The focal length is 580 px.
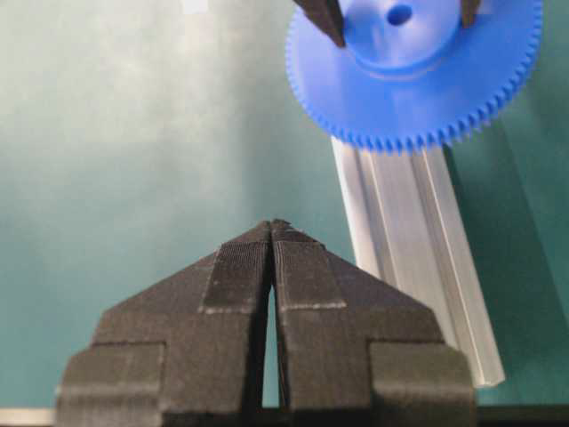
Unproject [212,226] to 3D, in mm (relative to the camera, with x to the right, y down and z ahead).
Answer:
(-42, 3, 351)

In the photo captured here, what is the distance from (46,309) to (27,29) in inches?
8.81

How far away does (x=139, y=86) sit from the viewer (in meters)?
0.40

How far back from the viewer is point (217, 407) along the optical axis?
0.08 metres

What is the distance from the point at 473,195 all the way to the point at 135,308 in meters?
0.27

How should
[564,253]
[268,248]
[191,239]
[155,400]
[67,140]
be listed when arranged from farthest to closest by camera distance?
[67,140] > [191,239] > [564,253] > [268,248] > [155,400]

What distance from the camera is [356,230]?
12.62 inches

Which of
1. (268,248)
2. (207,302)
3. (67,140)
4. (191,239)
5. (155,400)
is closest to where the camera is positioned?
(155,400)

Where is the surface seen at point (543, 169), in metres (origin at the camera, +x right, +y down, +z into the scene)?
(0.150, -0.030, 0.330)

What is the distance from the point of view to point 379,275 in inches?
12.22

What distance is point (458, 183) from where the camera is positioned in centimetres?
33.5

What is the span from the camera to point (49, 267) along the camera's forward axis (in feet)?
1.18

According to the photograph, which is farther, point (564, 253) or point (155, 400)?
point (564, 253)

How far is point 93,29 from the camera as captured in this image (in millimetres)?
427

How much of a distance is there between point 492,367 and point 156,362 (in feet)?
0.81

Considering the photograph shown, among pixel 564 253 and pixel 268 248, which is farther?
pixel 564 253

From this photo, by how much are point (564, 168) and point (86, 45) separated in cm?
33.2

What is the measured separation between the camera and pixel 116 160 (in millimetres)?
381

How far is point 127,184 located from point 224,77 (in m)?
0.10

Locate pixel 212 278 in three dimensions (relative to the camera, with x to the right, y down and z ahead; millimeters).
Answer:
(-13, 11, 110)

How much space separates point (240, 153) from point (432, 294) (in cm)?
14.8

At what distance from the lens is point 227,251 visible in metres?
0.13

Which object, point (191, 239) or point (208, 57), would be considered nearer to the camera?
point (191, 239)
